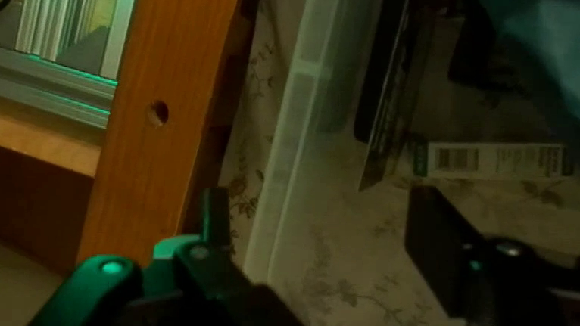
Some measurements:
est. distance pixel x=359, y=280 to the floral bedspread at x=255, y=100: 17.4 centimetres
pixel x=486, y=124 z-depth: 44.0 centimetres
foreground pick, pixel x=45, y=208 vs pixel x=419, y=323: pixel x=419, y=323
